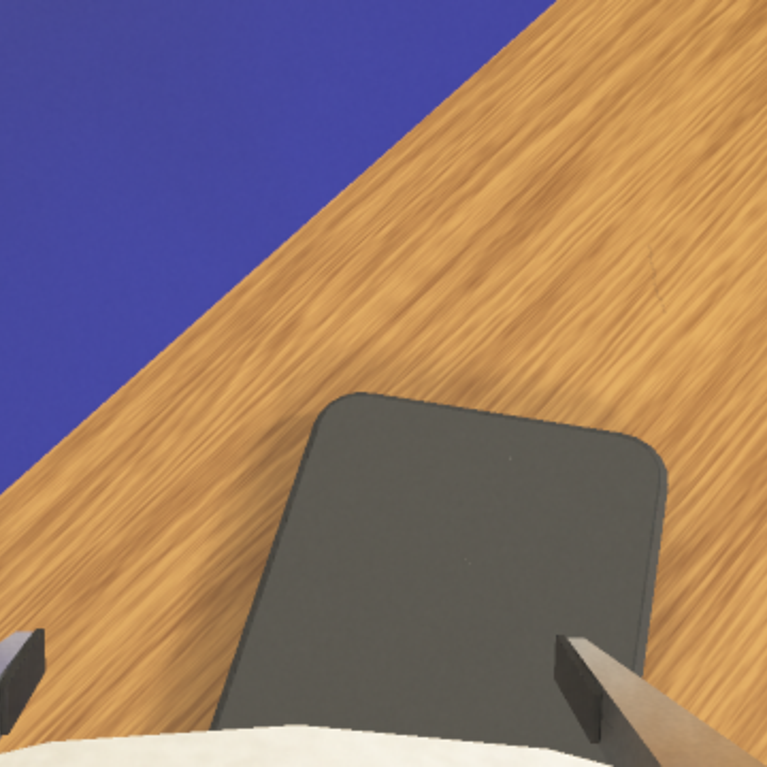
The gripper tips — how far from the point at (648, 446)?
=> 9.8 centimeters.
